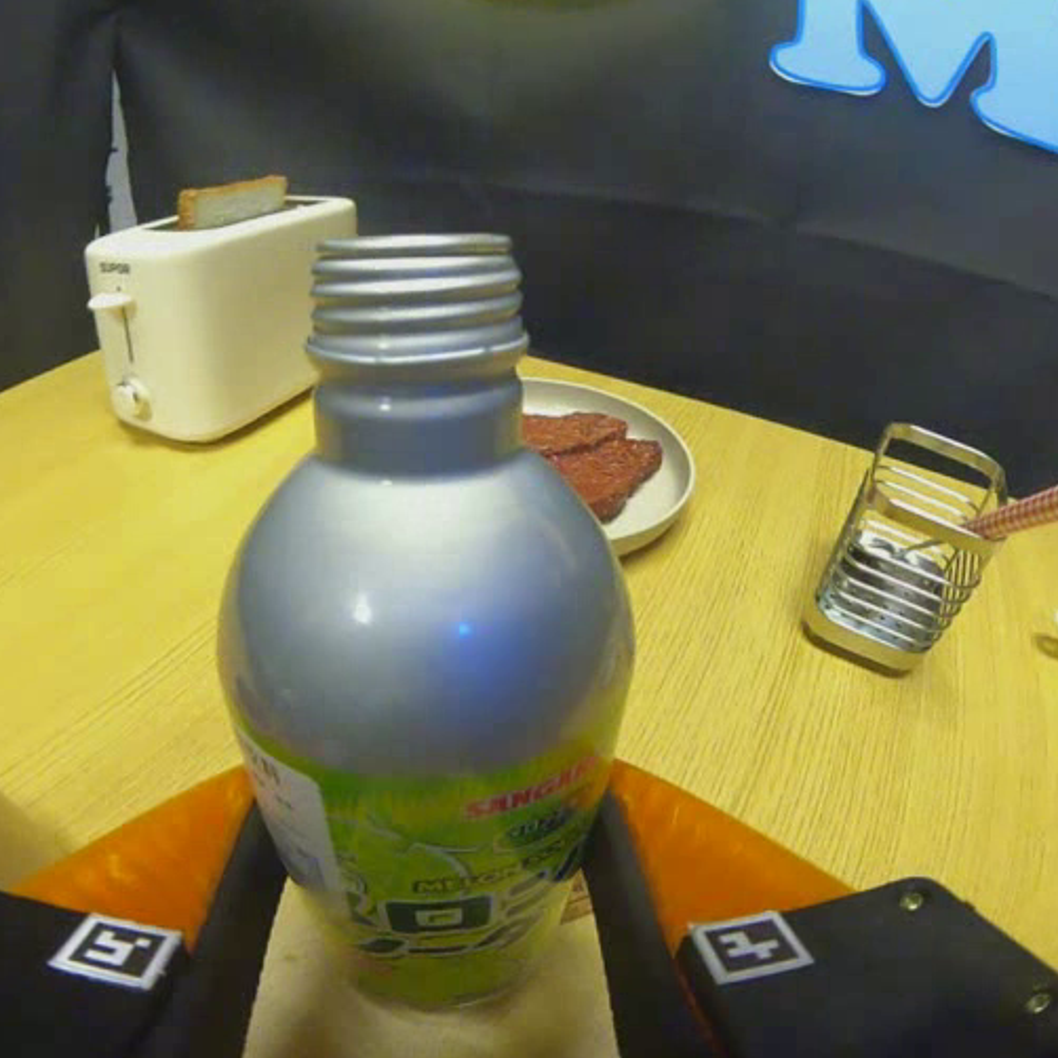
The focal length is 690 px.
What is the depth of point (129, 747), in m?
0.238
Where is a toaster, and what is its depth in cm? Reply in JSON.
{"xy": [211, 315], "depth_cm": 42.1}
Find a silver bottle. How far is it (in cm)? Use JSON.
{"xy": [426, 616], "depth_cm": 7.8}
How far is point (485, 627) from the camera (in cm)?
7.9
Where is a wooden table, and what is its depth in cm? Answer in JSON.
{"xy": [7, 555], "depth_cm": 34.7}
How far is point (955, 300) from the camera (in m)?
0.426
